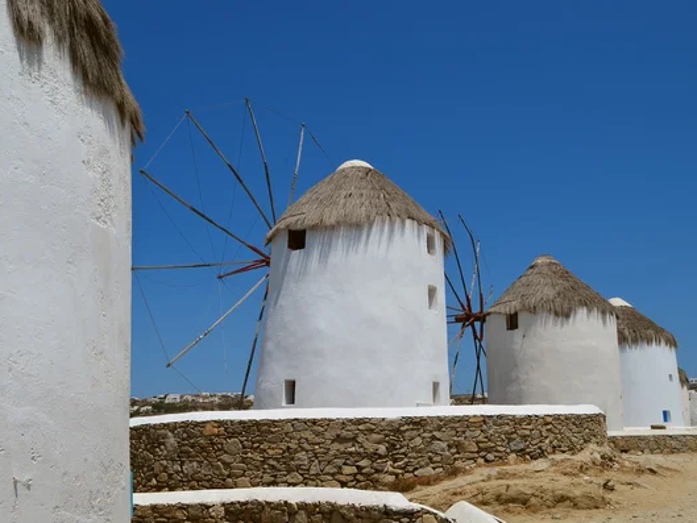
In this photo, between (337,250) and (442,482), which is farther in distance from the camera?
(337,250)

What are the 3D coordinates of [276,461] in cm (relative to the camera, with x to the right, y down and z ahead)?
(-104, 287, 1118)

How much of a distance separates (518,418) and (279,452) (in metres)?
3.64

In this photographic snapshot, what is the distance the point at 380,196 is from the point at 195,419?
5959 millimetres

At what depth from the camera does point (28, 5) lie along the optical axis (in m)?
4.29

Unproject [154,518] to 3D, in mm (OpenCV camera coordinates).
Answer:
(-2122, 2816, 8575)

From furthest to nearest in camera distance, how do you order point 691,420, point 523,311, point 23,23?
point 691,420, point 523,311, point 23,23

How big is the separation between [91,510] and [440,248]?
40.1 ft

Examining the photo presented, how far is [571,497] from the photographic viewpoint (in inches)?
409

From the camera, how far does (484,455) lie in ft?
37.7

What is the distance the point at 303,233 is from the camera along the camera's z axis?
1564 cm

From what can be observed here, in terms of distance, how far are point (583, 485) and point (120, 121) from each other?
26.8ft

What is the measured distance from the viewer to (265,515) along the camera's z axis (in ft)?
27.5

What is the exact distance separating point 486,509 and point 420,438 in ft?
5.00

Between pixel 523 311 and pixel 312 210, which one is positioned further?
pixel 523 311

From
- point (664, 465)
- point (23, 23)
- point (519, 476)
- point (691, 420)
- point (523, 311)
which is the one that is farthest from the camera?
point (691, 420)

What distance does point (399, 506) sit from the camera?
7.73 metres

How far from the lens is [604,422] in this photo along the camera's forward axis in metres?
13.4

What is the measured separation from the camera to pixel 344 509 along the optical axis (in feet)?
26.3

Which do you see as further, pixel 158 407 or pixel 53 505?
pixel 158 407

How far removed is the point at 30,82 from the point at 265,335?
11381 millimetres

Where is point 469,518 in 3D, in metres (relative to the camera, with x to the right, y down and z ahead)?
(1.22, 2.58, 7.78)

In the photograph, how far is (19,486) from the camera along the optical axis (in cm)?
401
